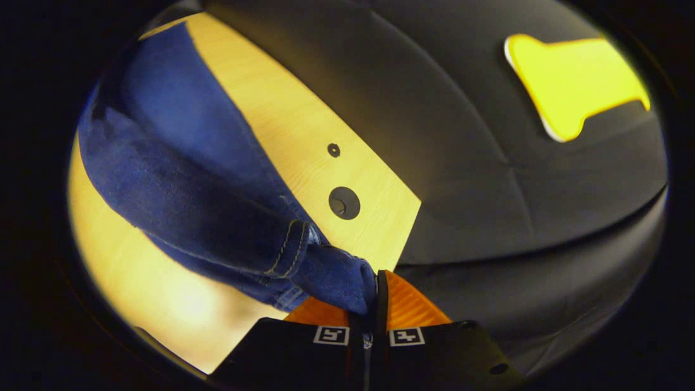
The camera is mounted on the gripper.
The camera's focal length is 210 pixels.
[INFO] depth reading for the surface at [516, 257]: 37.1 cm
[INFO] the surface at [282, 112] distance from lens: 30.5 cm
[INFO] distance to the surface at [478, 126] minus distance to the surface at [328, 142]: -15.6 cm
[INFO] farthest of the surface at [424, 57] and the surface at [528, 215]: the surface at [528, 215]
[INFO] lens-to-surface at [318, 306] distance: 9.9 cm
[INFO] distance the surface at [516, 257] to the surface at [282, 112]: 66.0 cm
